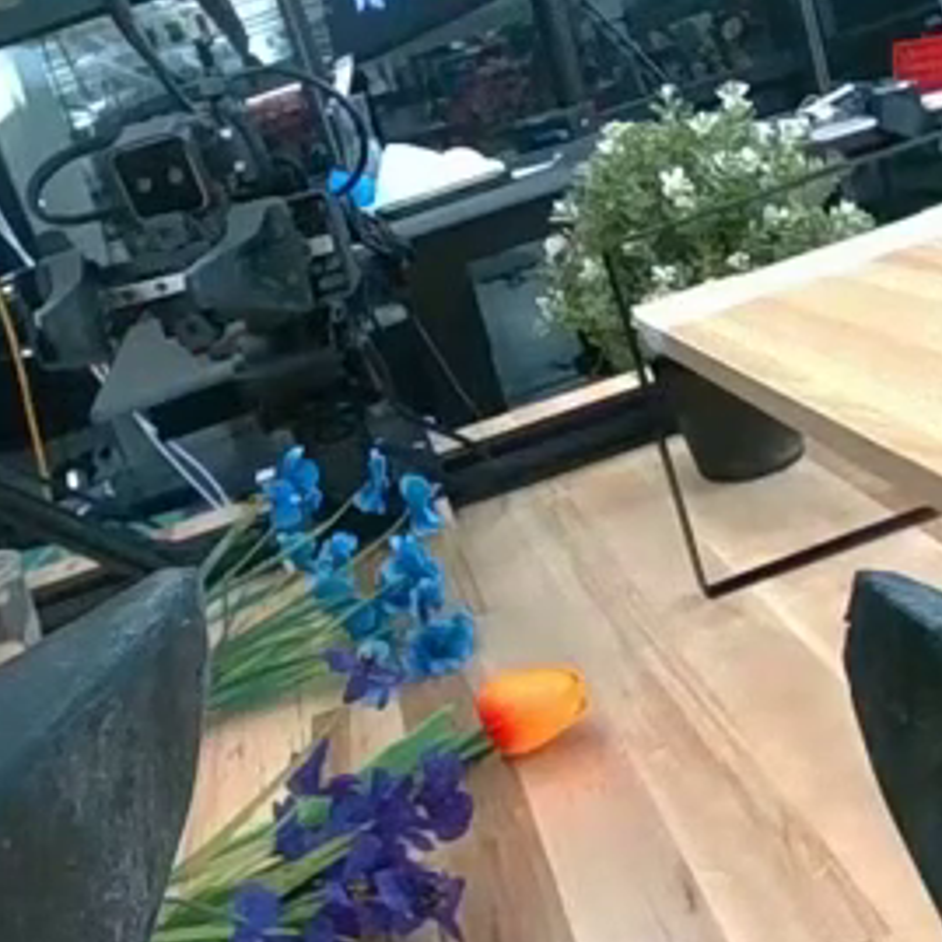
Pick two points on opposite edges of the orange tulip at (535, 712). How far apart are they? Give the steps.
Actual size ≈ 4.3 cm
Opposite edges: (478, 712), (583, 712)
Apparent size = 583 - 478 = 105 px
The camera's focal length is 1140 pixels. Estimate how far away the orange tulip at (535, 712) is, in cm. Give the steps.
Distance = focal length * actual size / apparent size = 1140 * 4.3 / 105 = 46.7 cm
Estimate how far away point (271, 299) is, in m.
0.569
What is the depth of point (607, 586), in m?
0.597
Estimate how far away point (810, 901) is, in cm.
34.7
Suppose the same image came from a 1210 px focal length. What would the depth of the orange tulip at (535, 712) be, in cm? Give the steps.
Distance = focal length * actual size / apparent size = 1210 * 4.3 / 105 = 49.6 cm
